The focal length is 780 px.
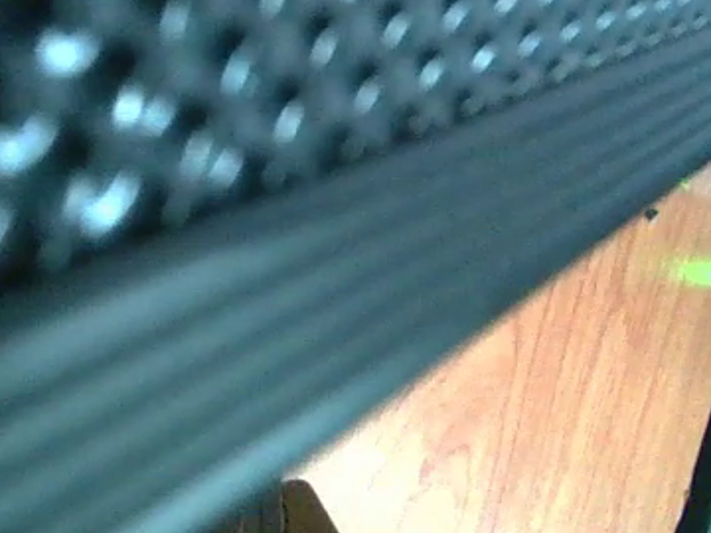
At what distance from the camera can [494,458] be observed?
160mm

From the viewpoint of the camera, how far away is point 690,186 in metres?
0.232

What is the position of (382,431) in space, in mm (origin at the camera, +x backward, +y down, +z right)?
(-129, 27, 4)

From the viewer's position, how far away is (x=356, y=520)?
126 mm

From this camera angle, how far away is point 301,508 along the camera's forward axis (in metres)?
0.081

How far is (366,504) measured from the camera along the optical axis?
12.8 centimetres

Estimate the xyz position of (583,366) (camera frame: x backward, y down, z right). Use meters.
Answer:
(-0.188, 0.023, 0.052)

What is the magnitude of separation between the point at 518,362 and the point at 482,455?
2.0 cm

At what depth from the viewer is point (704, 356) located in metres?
0.258

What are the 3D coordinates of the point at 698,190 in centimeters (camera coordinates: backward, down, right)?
(-23.7, -2.2, 9.9)

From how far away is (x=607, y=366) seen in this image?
19.9cm

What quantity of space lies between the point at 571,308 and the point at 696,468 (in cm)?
14.0

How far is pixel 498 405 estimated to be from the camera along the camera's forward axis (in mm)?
158

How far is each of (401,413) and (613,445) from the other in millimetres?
96

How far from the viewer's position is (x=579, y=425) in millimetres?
190
